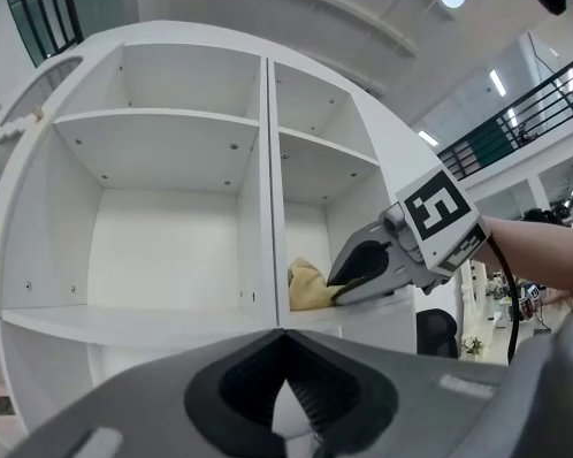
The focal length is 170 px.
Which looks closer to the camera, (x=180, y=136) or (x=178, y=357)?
(x=178, y=357)

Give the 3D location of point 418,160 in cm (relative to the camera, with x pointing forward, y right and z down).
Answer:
(101.4, 91.3, -49.1)

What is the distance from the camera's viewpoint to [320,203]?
1.833 ft

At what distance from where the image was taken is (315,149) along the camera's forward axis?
32.5 cm

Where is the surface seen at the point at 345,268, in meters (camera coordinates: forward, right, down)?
(0.226, 0.081, 0.054)

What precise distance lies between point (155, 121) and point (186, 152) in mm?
85

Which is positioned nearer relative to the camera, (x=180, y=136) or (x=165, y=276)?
(x=180, y=136)

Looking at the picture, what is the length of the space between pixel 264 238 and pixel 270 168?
0.109 metres

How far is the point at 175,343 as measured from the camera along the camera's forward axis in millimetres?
145

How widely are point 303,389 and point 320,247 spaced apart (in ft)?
1.536

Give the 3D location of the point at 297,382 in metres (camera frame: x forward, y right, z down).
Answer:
(0.083, 0.007, 0.093)

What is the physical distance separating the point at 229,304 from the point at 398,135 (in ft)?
4.543

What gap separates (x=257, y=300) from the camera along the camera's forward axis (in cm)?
21.7

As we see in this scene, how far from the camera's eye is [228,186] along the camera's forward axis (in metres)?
0.428

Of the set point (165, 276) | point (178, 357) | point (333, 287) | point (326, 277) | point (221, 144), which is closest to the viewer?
point (178, 357)

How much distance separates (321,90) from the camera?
1.507 feet

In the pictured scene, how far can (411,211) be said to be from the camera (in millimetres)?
153

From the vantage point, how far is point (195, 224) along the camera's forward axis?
1.326 feet

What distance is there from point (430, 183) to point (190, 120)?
1.086 ft

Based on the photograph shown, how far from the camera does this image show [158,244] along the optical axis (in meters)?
0.356

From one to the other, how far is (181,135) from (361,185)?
1.367 feet

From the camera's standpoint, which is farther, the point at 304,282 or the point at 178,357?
the point at 304,282

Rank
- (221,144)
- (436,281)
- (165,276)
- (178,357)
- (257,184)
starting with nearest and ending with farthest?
(178,357) → (436,281) → (257,184) → (221,144) → (165,276)
